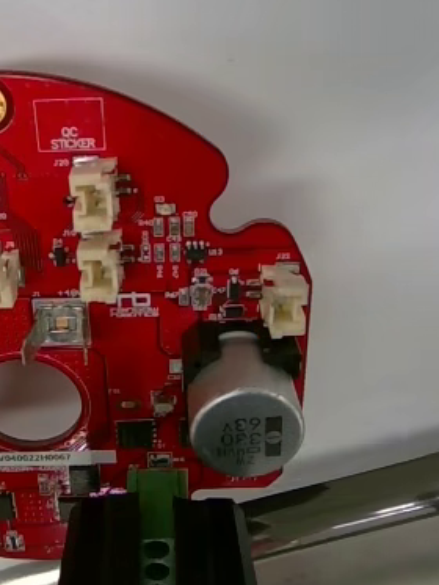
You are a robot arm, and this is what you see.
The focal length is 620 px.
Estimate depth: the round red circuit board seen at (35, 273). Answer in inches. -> 3.7 in
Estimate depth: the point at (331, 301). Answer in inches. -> 5.0 in
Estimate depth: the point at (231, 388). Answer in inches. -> 3.7 in
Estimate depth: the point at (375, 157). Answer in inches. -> 4.4 in
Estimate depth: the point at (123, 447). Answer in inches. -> 4.5 in
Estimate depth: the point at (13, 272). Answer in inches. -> 3.6 in
